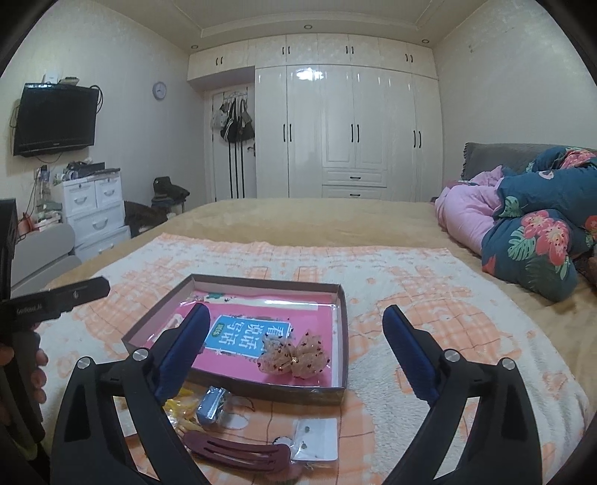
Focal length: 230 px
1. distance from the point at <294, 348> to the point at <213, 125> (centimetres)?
360.4 cm.
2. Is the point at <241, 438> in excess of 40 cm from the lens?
No.
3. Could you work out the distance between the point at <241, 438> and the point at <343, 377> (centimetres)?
12.9 cm.
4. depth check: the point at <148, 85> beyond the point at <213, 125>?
No.
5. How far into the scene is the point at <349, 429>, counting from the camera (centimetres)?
17.2 cm.
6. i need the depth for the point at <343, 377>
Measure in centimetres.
21.7 cm.
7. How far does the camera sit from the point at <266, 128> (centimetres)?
249.8 cm.
